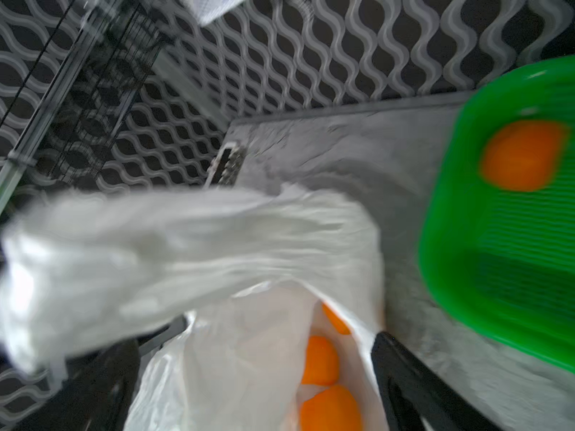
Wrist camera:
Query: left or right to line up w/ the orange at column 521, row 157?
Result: right
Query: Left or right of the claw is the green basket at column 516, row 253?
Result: right
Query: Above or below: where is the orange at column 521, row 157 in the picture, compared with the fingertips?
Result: above
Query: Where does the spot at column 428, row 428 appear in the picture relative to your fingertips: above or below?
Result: below
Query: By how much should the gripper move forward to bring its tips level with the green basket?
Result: 166 mm
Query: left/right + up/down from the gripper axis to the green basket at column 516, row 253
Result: right: 294 mm, down: 76 mm
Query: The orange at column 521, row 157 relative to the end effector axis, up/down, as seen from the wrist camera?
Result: up: 20 mm
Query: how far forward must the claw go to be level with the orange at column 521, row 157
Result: 195 mm
